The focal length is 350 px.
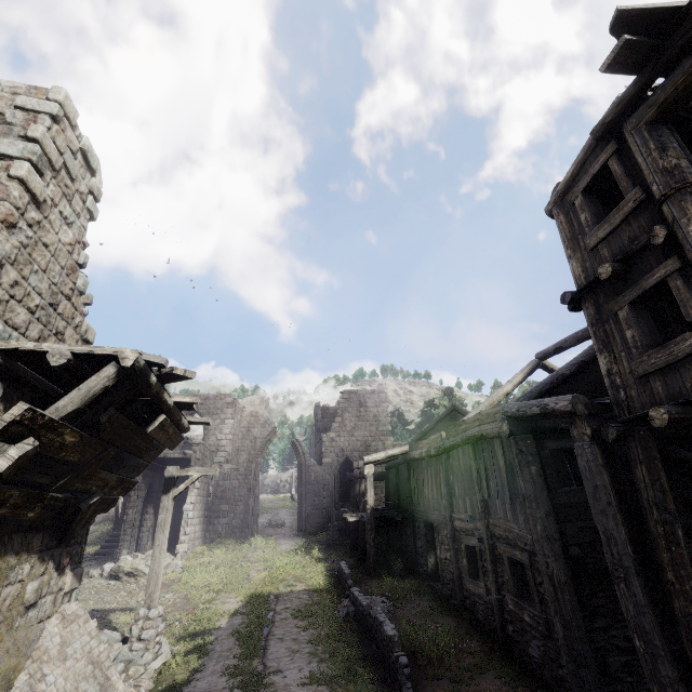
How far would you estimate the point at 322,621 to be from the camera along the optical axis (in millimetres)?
10656

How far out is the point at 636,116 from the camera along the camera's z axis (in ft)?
20.1

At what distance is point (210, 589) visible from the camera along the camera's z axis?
47.3ft

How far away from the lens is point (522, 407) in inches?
330

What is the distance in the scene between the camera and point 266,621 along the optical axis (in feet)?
34.7

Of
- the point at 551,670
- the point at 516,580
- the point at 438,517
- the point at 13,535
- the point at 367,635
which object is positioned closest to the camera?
the point at 13,535

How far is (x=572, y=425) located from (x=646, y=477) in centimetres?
146

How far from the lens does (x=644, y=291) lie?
19.9 feet

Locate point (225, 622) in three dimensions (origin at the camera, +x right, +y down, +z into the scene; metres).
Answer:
(-3.79, 8.69, 10.88)

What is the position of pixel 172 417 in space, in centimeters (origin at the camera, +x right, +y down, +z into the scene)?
(-408, 169, 813)

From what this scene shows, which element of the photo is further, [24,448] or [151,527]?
[151,527]

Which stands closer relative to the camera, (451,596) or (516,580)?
(516,580)

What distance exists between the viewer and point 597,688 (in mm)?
6363

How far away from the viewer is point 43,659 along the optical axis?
655 cm

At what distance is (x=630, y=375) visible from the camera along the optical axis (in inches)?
246

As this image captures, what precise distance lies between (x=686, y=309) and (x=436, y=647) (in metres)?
8.94

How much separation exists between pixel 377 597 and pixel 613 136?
14.6 m

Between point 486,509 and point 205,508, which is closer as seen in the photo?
point 486,509

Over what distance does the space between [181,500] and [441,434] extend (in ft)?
67.8

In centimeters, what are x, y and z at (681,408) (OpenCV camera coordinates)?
(515, 95, 530)

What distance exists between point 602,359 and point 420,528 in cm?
1186

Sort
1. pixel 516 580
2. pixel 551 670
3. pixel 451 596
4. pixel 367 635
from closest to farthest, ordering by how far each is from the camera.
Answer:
pixel 551 670
pixel 516 580
pixel 367 635
pixel 451 596

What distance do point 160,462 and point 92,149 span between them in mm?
20831
